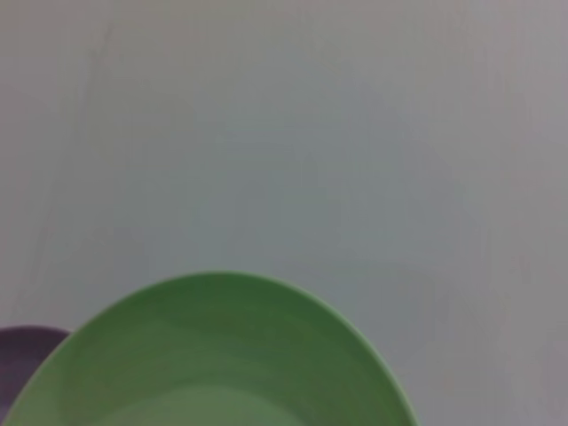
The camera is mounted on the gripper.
Q: Estimate the distance between the camera and pixel (163, 266).
A: 23.6 inches
Q: Find the distance between pixel (276, 128) and the camera.
A: 24.8 inches
Q: So how far is pixel (276, 128) from pixel (163, 266)?
A: 8.1 inches
Q: Say how far pixel (428, 58) is from pixel (59, 256).
A: 19.0 inches
Q: Tell me the distance from the viewpoint to pixel (59, 256).
A: 24.5 inches
Q: Can you estimate how far pixel (461, 52) is from pixel (457, 135)?
A: 4.1 inches
Q: Is pixel (457, 135) nearer than 10 inches to the camera or not? Write 1 for yes and 0 for no.
A: 0
